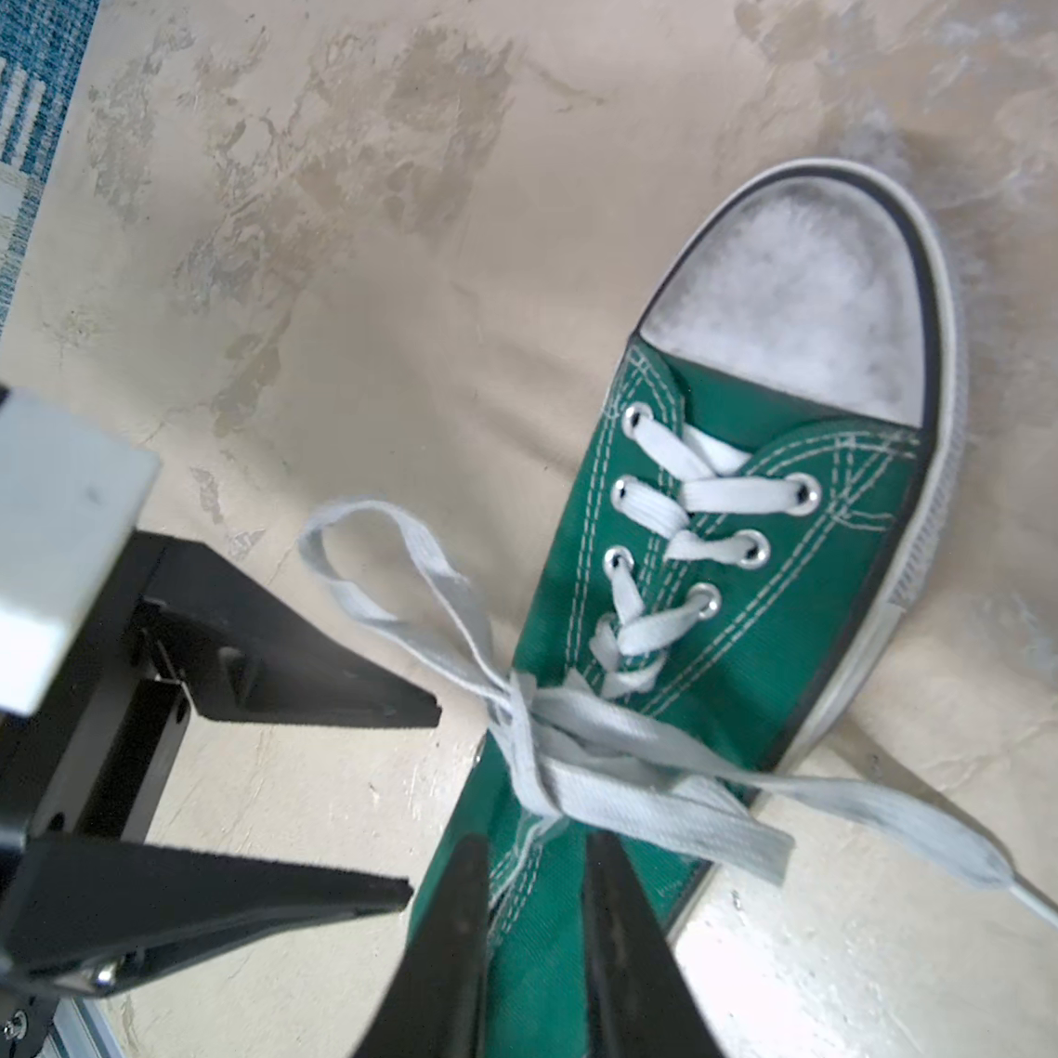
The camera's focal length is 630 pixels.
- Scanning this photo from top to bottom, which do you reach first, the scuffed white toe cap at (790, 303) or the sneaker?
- The scuffed white toe cap.
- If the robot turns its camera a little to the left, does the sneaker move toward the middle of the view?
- No.
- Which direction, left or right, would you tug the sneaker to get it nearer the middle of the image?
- Left.
